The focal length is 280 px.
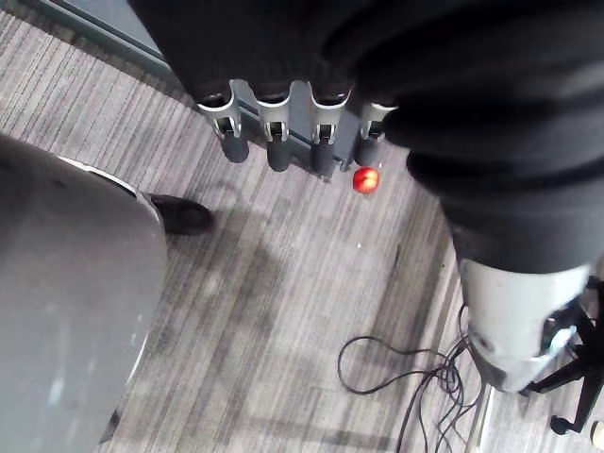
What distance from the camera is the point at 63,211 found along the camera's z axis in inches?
5.35

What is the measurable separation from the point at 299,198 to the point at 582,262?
1.950ft

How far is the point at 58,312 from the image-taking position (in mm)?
125

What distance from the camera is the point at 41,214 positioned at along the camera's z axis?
0.414ft

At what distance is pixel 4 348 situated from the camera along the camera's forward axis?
0.106 m

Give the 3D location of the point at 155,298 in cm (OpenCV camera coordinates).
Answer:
(-10.0, 4.1, 18.5)

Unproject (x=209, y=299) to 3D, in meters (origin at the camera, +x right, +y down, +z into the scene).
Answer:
(-0.203, 0.132, 0.579)

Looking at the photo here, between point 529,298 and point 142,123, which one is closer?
point 529,298

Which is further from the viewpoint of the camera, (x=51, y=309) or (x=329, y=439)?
(x=329, y=439)

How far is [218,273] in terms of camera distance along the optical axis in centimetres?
58.5

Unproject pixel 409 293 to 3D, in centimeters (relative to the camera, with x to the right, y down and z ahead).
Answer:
(25.7, 15.3, 74.9)

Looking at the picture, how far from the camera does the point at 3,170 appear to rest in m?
0.119

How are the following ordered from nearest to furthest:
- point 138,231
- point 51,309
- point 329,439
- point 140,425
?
1. point 51,309
2. point 138,231
3. point 140,425
4. point 329,439

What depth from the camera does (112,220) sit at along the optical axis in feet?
0.524

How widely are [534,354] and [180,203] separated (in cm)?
55.7

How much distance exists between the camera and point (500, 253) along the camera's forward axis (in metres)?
0.074

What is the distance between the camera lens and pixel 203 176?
1.901ft

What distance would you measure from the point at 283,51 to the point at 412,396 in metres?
0.864

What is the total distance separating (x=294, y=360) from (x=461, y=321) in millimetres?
494

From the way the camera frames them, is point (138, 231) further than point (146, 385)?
No

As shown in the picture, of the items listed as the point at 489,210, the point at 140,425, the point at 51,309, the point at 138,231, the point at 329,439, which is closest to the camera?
the point at 489,210

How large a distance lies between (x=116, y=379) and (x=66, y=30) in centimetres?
63.3

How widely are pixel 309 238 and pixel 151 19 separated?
593 mm
